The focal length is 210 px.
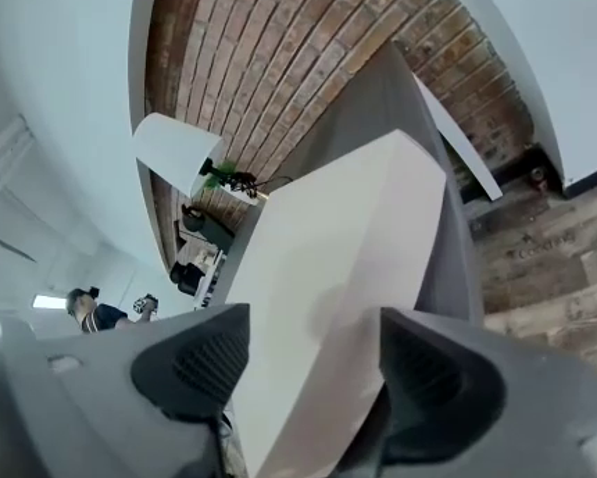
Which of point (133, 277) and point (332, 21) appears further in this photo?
point (133, 277)

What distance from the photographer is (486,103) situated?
1.405ft

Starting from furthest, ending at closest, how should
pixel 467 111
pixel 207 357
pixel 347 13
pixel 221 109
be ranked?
pixel 221 109 > pixel 467 111 > pixel 347 13 > pixel 207 357

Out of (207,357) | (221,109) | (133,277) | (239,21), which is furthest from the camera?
(133,277)

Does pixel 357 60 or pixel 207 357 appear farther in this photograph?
pixel 357 60

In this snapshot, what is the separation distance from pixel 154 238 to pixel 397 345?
2.650 metres

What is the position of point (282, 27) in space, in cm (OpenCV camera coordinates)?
(-5.9, -59.6, 41.7)

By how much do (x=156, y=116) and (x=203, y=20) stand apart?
409 mm

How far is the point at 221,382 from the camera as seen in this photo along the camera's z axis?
8.2cm

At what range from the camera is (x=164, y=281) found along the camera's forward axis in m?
4.095

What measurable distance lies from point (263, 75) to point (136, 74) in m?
0.503

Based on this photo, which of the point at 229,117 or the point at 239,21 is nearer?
the point at 239,21

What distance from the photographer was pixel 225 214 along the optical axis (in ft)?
5.063

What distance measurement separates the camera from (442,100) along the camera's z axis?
0.480 m

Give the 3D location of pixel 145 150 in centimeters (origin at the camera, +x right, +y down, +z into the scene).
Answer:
(-34.6, -18.1, 38.6)

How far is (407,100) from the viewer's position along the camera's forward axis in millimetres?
241

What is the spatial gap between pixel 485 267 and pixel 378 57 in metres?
0.845

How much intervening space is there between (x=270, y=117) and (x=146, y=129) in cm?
48.1

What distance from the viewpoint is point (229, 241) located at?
1.452 meters

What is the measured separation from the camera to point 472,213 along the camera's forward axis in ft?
2.542

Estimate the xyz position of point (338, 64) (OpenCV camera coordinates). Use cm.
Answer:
(11.3, -51.5, 48.6)

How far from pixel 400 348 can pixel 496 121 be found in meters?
0.847

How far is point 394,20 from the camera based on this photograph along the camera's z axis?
330 mm
